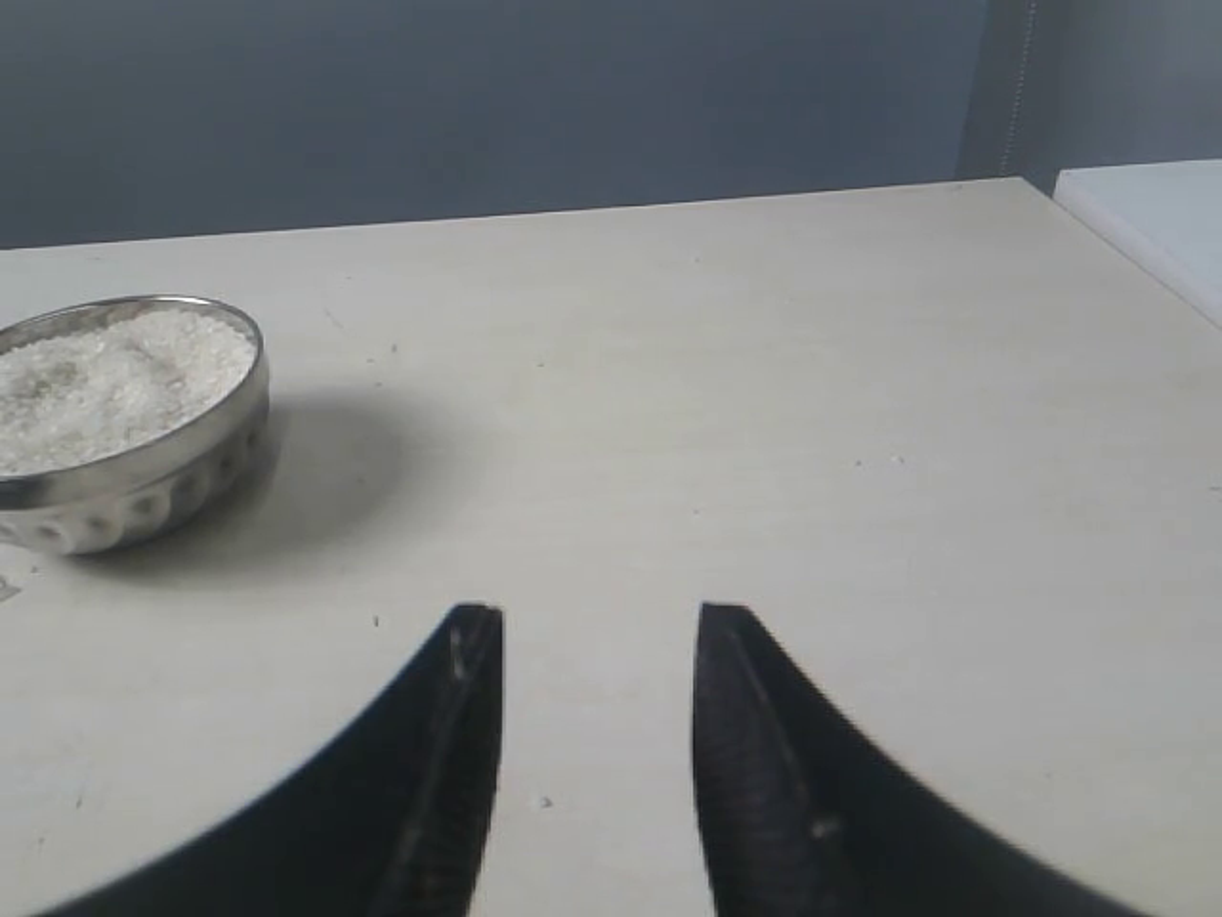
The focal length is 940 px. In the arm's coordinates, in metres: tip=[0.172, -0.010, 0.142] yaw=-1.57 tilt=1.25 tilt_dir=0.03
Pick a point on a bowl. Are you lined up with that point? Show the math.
Bowl: pixel (117, 501)
Going straight down, the gripper lands: below the picture
Error right in the picture: about -0.190 m
Error up in the picture: about 0.181 m
Picture right, in the arm's axes = (cos(yaw), sin(yaw)) = (cos(-1.57), sin(-1.57)) = (0.001, -1.000)
Picture up, in the arm's axes = (-sin(yaw), cos(yaw)) = (1.000, 0.001)
Move = error right * picture right + error up * picture up = -0.190 * (0.001, -1.000) + 0.181 * (1.000, 0.001) = (0.181, 0.190) m
Target = tip + move = (0.172, -0.010) + (0.181, 0.190) = (0.353, 0.180) m
Distance to move = sqrt(0.181^2 + 0.190^2) = 0.262 m
Lined up (within 0.02 m)? 0.262 >= 0.02, so no
